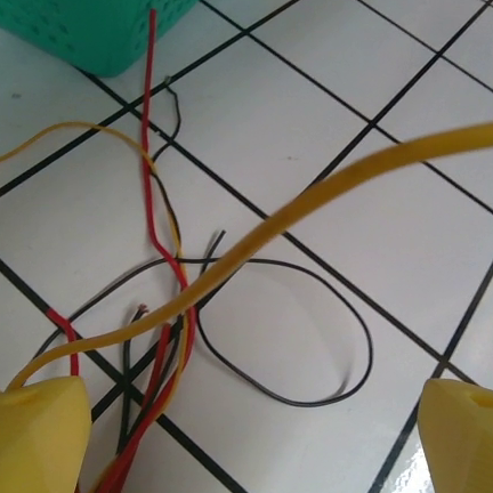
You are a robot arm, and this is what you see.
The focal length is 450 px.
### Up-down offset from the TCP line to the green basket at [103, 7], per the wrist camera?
7.5 centimeters up

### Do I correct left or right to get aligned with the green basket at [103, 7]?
left

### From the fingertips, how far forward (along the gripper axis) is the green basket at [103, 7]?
~15.6 centimeters

